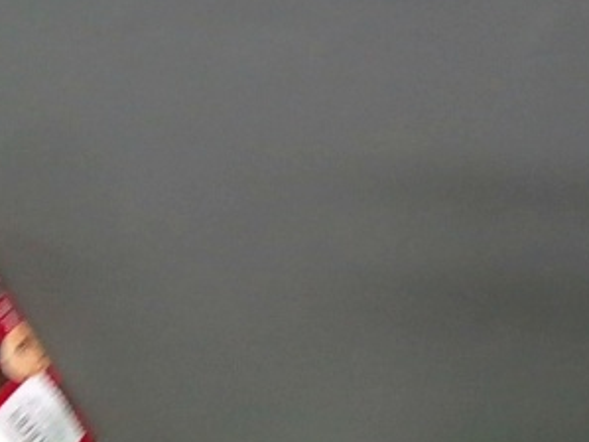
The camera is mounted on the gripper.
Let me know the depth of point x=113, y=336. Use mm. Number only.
647
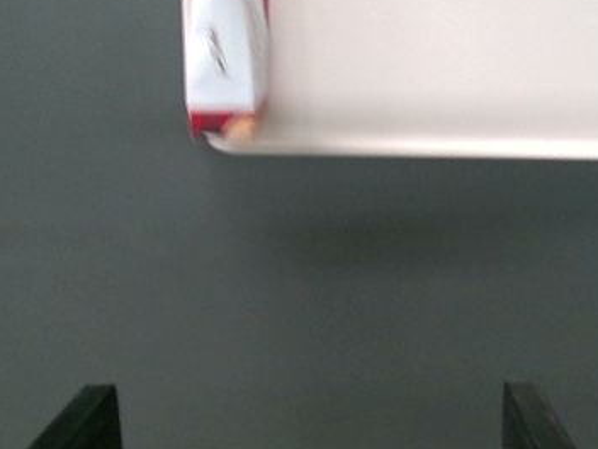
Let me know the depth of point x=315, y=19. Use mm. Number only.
456
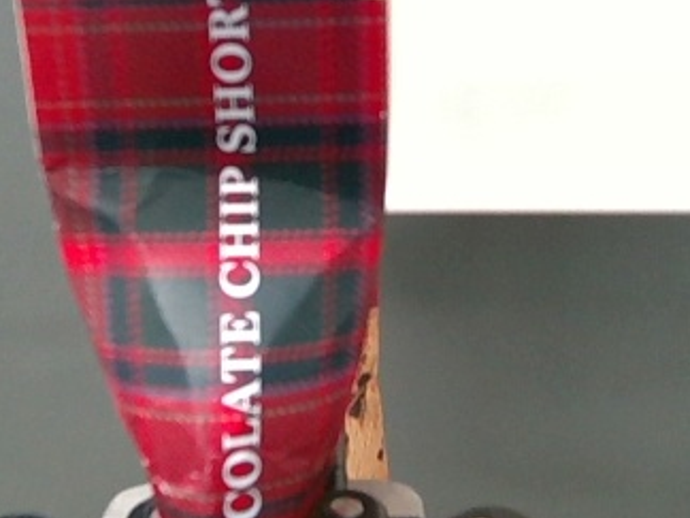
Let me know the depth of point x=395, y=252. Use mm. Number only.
451
